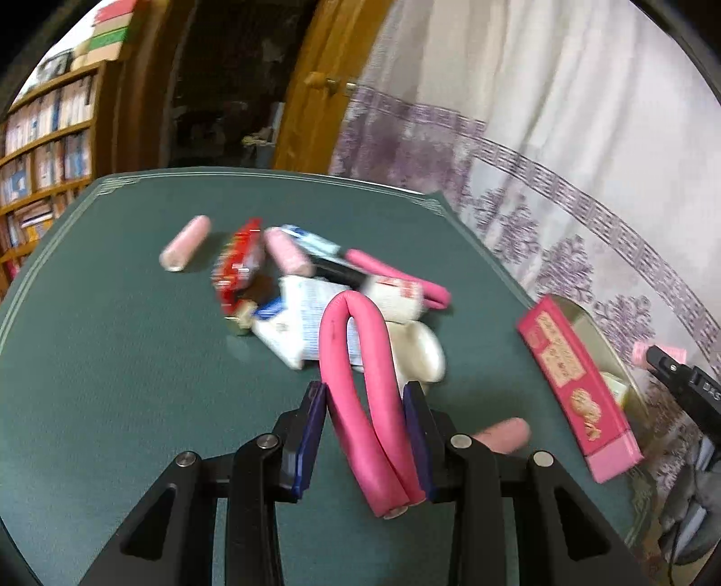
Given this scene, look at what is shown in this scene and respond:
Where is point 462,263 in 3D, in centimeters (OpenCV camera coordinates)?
(15.8, -8.5, 42.2)

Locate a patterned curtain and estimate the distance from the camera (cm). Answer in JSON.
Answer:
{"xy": [563, 189], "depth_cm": 34.9}

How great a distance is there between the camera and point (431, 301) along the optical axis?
0.29 meters

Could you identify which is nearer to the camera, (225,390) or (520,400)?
(225,390)

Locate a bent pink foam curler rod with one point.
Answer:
(356,361)

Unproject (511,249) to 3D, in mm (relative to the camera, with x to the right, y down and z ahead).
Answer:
(279, -128, 463)

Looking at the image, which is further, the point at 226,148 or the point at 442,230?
the point at 226,148

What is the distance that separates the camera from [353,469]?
10.0 cm

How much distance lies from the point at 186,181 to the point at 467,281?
1.579 feet

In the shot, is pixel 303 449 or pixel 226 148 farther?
pixel 226 148

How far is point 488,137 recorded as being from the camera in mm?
433

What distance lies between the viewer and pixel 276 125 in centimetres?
287.5

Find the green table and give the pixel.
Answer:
[113, 361]

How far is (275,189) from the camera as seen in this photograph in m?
0.41

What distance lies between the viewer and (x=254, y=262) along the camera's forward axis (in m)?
0.24

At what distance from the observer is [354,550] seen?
0.387 ft

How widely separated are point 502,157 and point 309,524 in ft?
1.95

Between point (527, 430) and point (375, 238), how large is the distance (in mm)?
310

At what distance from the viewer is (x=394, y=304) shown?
0.22 meters

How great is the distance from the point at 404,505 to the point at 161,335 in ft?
0.67
